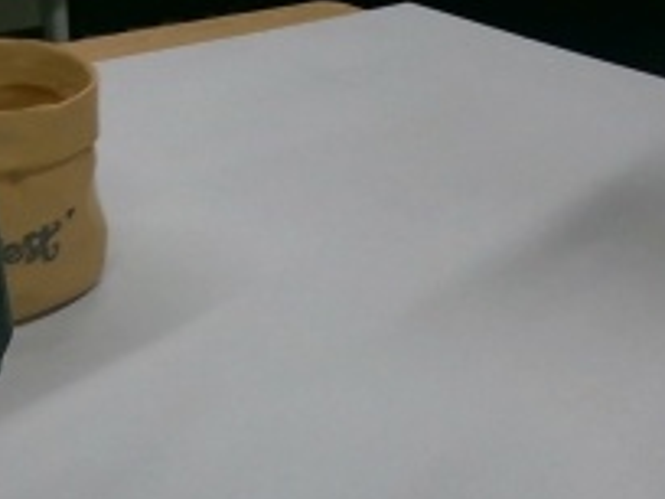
[request] Which is closer to the camera if you compare the point at (x=151, y=44) and the point at (x=650, y=461)?
Options: the point at (x=151, y=44) | the point at (x=650, y=461)
[reply] the point at (x=650, y=461)
[request] Check which of the point at (x=73, y=184) and the point at (x=594, y=327) is farther from the camera.
Options: the point at (x=594, y=327) | the point at (x=73, y=184)
[reply] the point at (x=594, y=327)
[request] Is the point at (x=549, y=223) nearer the camera than the point at (x=389, y=311), or is it the reverse?
Options: the point at (x=549, y=223) | the point at (x=389, y=311)
[reply] the point at (x=389, y=311)
